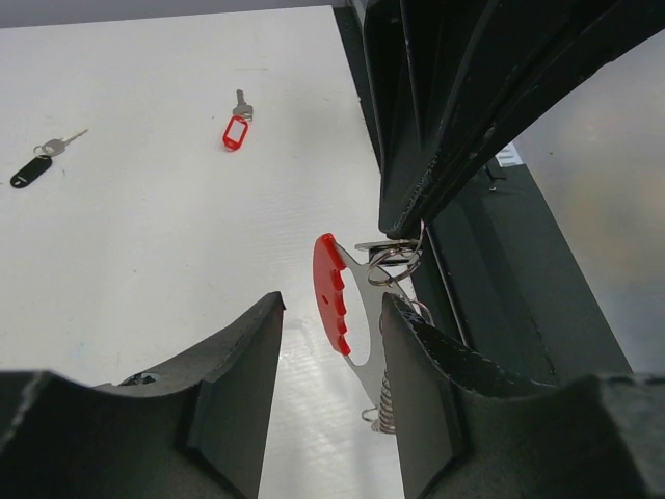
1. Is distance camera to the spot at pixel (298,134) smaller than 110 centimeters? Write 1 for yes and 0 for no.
1
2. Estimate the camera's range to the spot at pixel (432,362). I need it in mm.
Around 84 millimeters.
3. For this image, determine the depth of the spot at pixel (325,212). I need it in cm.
Around 42.4 centimeters.
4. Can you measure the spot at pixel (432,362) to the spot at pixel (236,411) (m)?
Around 0.042 meters.
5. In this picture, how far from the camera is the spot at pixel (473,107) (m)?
Around 0.111 meters.
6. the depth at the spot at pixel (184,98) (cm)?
Around 50.3 centimeters.
